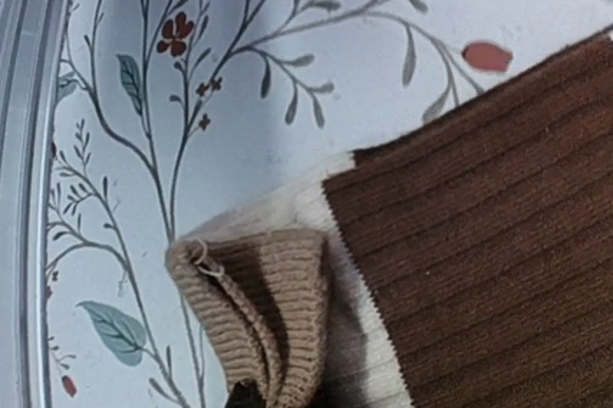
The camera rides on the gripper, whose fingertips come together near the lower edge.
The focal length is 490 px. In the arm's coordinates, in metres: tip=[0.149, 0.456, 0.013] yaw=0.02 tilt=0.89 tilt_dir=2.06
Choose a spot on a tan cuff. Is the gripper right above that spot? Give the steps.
Tan cuff: pixel (261, 303)
Where the gripper would land: (300, 394)
Gap right in the image ≈ 0.000 m
Gap up in the image ≈ 0.021 m
Image right, in the arm's axes = (cos(yaw), sin(yaw)) = (cos(0.02), sin(0.02)) = (1.000, 0.020)
Image up, in the arm's axes = (-sin(yaw), cos(yaw)) = (-0.020, 1.000)
Move = gap right × image right + gap up × image up = 0.000 × (1.000, 0.020) + 0.021 × (-0.020, 1.000) = (0.000, 0.021) m
Goal = tip + move = (0.149, 0.456) + (0.000, 0.021) = (0.149, 0.477) m
Distance to move = √(0.000² + 0.021²) = 0.021 m
Lined up (within 0.02 m)? 0.021 ≥ 0.02, so no
